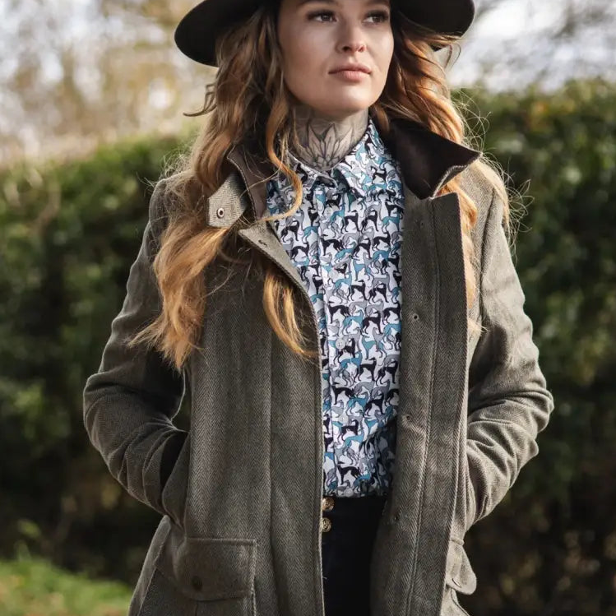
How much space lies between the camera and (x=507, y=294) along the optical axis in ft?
8.25

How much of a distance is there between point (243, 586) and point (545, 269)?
407 centimetres

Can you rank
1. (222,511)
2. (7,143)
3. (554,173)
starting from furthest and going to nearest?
(7,143), (554,173), (222,511)

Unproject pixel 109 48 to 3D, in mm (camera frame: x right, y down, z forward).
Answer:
(-3973, -5189, 24298)

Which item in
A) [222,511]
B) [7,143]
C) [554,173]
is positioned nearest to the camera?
[222,511]

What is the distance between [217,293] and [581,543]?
166 inches

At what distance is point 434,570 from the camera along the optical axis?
7.07 feet

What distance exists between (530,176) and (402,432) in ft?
13.3

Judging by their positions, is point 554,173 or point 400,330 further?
point 554,173

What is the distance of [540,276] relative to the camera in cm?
596

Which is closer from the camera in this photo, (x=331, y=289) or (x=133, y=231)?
(x=331, y=289)

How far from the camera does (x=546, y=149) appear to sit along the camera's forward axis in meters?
6.04

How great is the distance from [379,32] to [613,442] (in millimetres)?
3753

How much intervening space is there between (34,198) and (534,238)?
173 inches

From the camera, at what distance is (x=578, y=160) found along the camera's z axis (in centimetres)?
597

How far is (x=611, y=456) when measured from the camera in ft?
18.9

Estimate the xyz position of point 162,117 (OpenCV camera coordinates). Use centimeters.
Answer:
(-255, -334, 2117)

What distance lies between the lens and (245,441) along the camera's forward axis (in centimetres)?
219

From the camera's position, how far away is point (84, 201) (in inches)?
331

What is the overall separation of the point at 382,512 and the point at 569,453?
3740 mm

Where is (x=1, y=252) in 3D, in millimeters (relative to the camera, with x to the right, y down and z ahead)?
(-2293, -410, 9005)

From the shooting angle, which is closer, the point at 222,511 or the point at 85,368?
the point at 222,511

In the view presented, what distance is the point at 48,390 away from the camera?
28.5 feet
